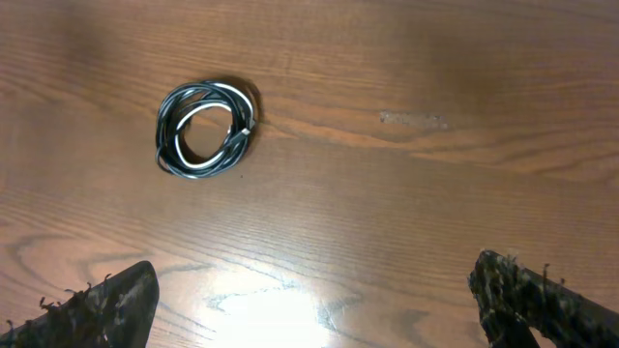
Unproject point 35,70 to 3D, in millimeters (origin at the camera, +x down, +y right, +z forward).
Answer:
(-151, -400, 459)

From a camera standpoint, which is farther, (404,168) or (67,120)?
(67,120)

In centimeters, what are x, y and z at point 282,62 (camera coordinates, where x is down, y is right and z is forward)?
(-14.5, -3.1, 41.4)

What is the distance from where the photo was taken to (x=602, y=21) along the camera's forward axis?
371mm

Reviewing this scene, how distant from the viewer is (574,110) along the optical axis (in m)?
0.366

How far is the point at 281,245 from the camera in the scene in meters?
0.395

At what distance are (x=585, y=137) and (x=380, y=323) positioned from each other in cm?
32.4

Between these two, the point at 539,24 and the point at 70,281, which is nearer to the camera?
the point at 539,24

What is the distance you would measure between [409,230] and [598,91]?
273mm

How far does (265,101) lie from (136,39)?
0.213 metres

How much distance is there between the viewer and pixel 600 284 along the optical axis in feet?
1.142

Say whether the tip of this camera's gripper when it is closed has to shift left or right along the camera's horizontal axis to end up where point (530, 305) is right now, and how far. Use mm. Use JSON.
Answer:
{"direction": "right", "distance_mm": 51}

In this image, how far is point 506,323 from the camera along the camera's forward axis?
82 millimetres

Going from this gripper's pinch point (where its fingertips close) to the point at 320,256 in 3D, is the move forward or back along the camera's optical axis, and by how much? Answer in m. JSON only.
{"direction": "forward", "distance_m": 0.293}

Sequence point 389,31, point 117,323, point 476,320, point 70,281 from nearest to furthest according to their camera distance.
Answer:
point 117,323 < point 476,320 < point 389,31 < point 70,281

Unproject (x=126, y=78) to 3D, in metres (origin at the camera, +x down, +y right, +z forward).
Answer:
(-0.132, -0.254, 0.440)

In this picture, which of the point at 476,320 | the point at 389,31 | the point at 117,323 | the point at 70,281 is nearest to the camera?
the point at 117,323

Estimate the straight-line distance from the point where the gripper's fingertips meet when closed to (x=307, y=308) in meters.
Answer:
0.319

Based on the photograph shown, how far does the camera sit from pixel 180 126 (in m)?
0.411

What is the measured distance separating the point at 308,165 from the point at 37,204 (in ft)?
1.282

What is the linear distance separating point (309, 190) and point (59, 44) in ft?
1.407

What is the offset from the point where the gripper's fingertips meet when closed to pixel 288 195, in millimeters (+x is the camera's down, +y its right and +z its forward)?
(-5, -22, 304)

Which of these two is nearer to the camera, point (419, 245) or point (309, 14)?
point (419, 245)

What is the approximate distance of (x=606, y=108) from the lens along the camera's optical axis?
0.362m

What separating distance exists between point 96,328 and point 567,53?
0.502 meters

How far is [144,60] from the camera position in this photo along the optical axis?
1.440 ft

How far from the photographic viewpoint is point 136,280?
0.280 feet
